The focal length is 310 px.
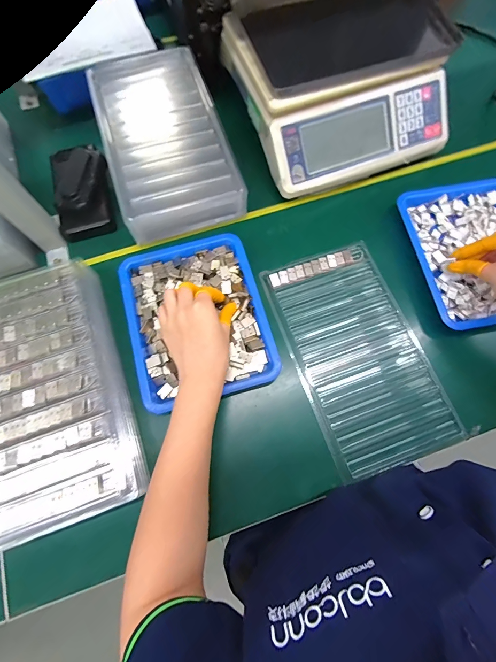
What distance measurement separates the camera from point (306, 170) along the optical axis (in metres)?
0.448

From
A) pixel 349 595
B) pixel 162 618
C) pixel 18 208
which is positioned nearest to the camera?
pixel 349 595

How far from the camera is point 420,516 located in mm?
224

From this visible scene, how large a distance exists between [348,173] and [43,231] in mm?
445

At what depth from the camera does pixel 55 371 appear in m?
0.349

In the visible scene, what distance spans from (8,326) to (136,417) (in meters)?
0.187

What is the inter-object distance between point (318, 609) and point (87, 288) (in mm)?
396

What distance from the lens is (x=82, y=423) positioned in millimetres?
330

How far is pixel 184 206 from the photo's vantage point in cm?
43.2

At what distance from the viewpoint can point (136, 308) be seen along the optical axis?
0.406 meters

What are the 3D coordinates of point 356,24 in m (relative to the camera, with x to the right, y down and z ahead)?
(0.198, -0.561, 0.562)

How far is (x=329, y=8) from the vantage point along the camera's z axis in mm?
563

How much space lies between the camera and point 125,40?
496 mm

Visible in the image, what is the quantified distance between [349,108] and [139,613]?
2.034 feet

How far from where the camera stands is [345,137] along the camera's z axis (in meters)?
0.441

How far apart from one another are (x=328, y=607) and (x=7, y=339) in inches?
16.02

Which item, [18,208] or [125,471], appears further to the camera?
[18,208]

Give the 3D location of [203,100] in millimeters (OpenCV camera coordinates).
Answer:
(-69, -354, 473)

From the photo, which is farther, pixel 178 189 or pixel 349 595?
pixel 178 189

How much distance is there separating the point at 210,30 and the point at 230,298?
448mm

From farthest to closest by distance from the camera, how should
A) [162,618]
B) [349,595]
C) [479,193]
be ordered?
[479,193]
[162,618]
[349,595]

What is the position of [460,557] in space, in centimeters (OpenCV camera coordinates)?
(12.2, 13.0, 17.6)

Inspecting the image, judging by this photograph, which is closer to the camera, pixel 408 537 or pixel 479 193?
pixel 408 537
